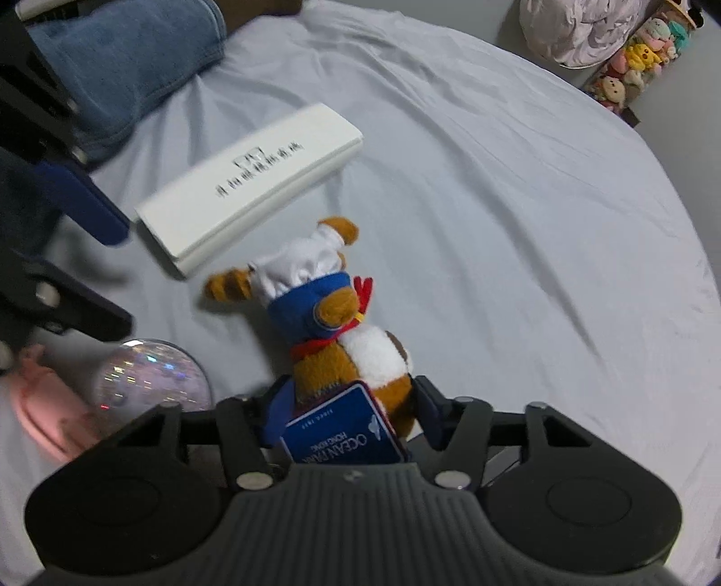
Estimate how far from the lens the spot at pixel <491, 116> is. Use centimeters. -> Depth: 34.4 centimeters.
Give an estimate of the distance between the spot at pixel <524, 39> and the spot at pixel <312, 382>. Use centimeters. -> Close to 187.7 centimeters.
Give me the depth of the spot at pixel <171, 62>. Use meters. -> 0.212 meters from the camera.
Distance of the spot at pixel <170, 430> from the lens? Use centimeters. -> 6.8 centimeters or so.
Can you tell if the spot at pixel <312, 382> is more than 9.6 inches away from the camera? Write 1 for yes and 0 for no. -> 0
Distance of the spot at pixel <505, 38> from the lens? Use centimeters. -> It's 114.0 centimeters away.
